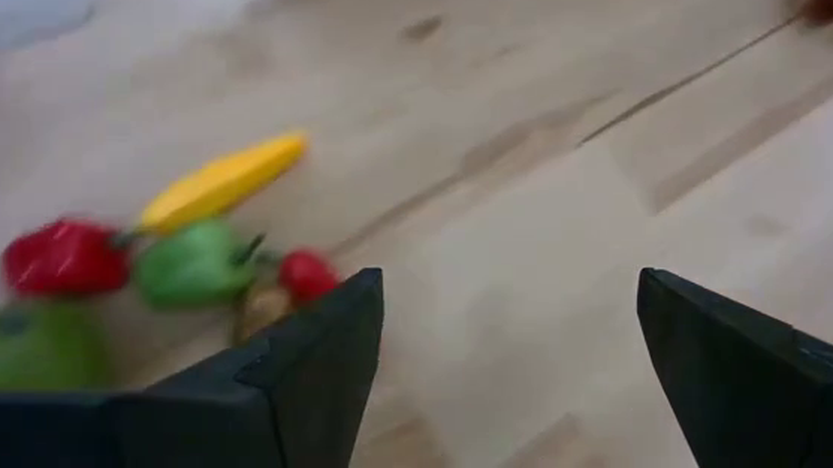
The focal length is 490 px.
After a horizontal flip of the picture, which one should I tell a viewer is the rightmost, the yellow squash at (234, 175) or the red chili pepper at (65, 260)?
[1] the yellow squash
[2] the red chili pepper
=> 2
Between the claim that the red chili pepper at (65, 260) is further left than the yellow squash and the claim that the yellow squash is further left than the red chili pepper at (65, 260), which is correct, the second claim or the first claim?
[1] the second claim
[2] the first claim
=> 2
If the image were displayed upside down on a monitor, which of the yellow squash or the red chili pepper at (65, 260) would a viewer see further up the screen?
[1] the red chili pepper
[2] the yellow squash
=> 1
